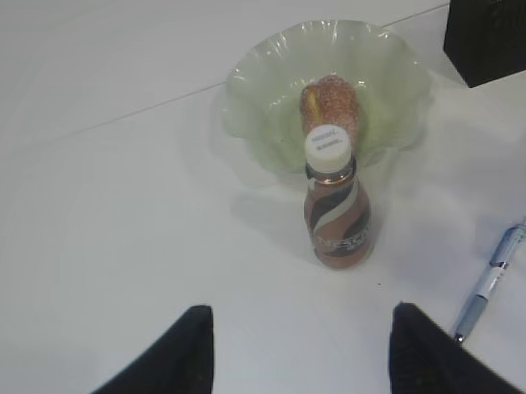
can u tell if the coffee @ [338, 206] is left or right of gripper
Right.
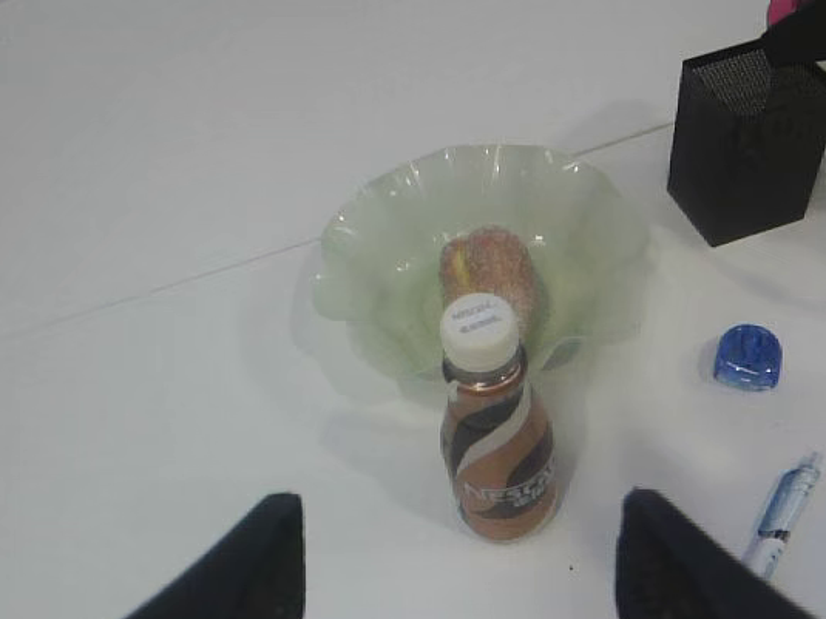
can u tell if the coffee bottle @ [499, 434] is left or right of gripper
Right.
